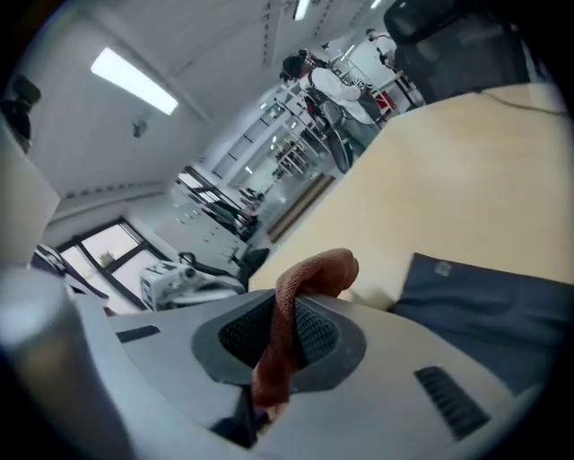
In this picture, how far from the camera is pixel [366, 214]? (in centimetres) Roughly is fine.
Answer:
Around 28 centimetres
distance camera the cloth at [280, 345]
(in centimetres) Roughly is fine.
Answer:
Around 8 centimetres
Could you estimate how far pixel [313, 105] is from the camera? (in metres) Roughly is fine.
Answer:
Around 0.97 metres
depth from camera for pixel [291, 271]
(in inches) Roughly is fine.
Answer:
Around 4 inches
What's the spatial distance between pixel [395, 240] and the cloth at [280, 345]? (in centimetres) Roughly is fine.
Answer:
Around 22 centimetres
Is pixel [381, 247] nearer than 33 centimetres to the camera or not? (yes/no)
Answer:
Yes
